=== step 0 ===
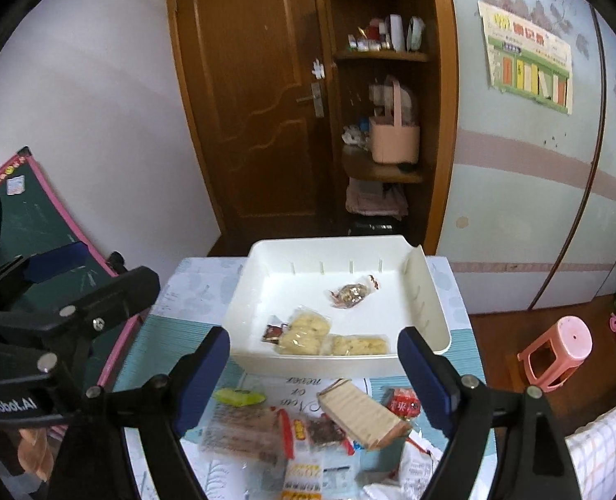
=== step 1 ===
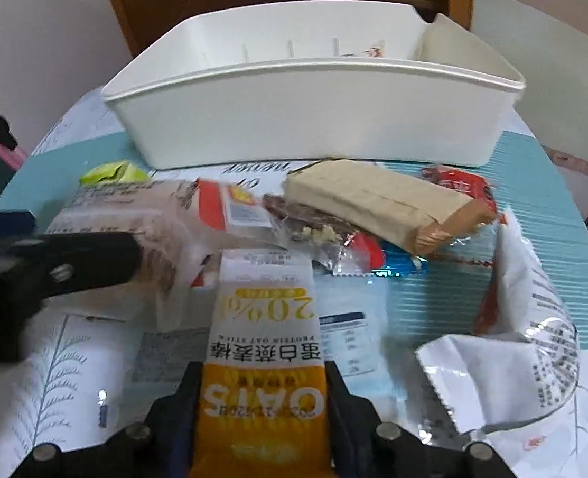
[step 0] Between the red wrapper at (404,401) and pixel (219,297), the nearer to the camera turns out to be the red wrapper at (404,401).
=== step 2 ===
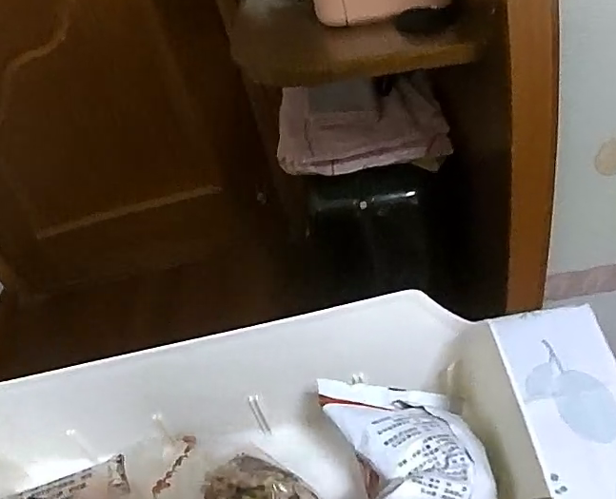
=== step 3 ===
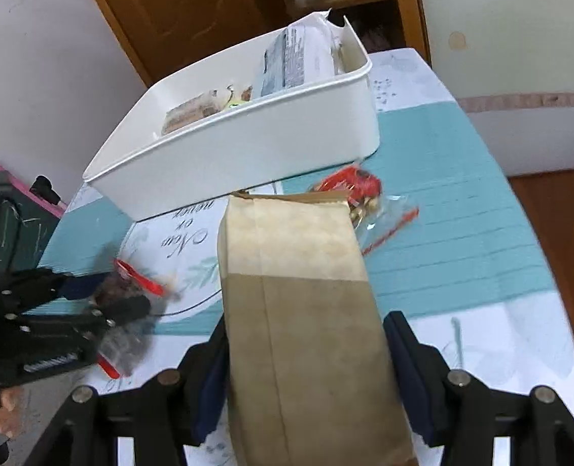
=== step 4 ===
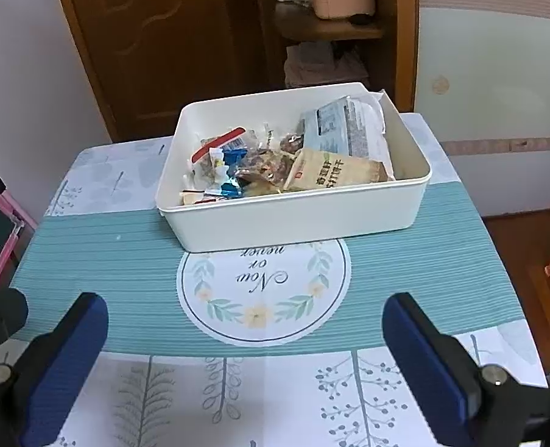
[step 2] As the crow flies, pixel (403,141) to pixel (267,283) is 63.0 centimetres.
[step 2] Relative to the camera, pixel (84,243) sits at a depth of 150.9 centimetres.
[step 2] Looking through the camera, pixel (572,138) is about 63.5 centimetres away.
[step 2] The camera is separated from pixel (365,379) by 31.6 centimetres.
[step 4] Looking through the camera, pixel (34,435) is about 6.1 centimetres away.
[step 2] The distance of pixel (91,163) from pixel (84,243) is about 26.3 centimetres.
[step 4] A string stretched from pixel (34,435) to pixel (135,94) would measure 178.4 centimetres.
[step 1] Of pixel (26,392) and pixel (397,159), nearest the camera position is pixel (26,392).
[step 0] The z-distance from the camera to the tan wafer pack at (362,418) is 25.6 centimetres.
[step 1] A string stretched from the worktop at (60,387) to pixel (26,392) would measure 3.7 centimetres.
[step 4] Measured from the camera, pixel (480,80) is 88.8 centimetres away.
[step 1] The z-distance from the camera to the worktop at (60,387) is 14.7 centimetres.
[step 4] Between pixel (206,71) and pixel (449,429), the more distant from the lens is pixel (206,71).
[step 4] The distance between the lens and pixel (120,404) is 32.5 centimetres.
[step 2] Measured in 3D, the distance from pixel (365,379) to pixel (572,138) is 47.5 centimetres.
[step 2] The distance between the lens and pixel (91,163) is 135.3 centimetres.
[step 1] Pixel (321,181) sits 20.1 centimetres from the camera.
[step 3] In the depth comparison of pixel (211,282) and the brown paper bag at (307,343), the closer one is the brown paper bag at (307,343).
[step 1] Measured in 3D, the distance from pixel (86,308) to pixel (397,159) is 23.3 centimetres.
